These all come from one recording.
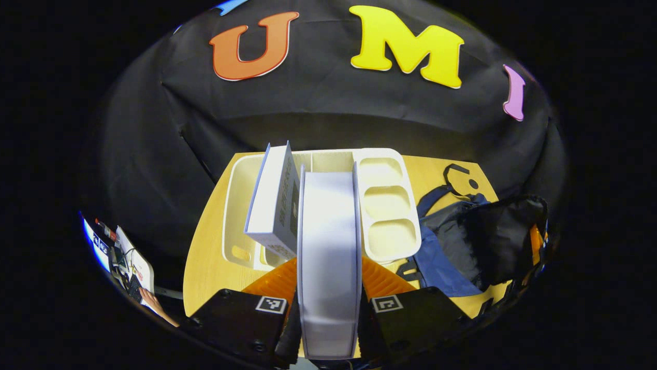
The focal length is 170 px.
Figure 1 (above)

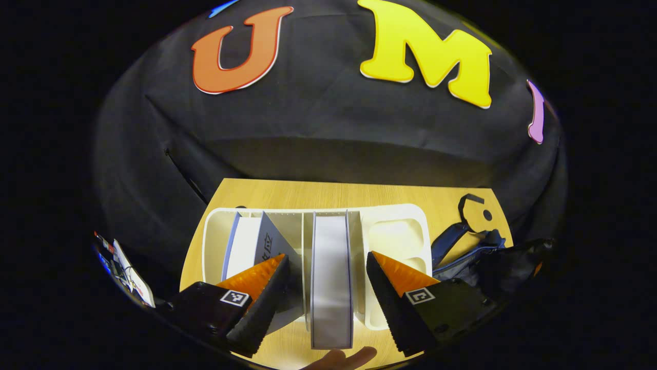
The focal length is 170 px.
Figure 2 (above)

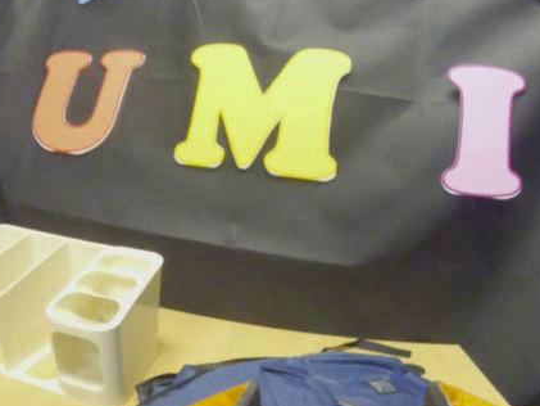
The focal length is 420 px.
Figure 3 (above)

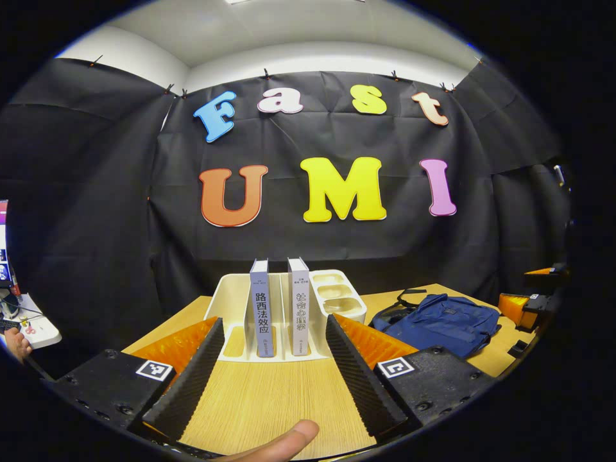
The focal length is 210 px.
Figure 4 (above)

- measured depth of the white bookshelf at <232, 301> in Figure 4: 493 mm
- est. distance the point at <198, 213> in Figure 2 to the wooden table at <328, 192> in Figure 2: 642 mm
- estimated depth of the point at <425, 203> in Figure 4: 765 mm
